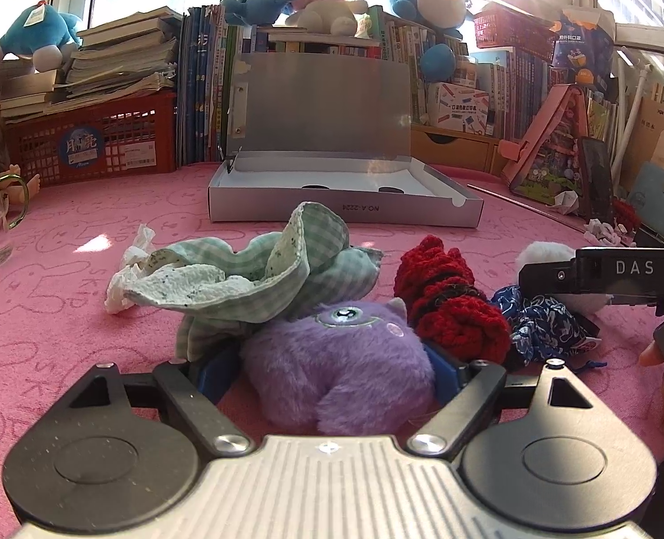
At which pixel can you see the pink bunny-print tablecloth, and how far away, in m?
(63, 299), 0.184 m

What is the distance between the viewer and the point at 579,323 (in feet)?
0.582

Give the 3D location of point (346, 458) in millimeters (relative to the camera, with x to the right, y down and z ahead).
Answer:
(3, 36, 57)

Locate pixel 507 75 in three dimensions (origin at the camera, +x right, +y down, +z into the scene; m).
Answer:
(0.384, -0.422, 0.565)

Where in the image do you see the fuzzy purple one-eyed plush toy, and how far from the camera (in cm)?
(336, 365), 11.9 cm

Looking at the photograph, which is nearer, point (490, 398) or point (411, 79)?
point (490, 398)

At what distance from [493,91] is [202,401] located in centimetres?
75.3

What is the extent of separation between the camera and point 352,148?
0.546m

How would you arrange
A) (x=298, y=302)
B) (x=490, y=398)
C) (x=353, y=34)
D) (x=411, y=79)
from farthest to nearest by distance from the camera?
(x=411, y=79) → (x=353, y=34) → (x=298, y=302) → (x=490, y=398)

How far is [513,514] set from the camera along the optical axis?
0.037 meters

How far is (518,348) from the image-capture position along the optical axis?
150 millimetres

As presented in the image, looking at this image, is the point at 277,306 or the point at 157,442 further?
the point at 277,306

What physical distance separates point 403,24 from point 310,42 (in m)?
0.214

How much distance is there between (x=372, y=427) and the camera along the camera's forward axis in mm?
107

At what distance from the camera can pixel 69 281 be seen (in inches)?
7.97

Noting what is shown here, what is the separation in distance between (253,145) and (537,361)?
0.501 meters

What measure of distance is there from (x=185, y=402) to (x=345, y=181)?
1.440 feet

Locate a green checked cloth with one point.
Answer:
(260, 272)

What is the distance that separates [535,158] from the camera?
0.516 metres

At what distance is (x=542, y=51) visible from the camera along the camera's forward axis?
56.3 centimetres
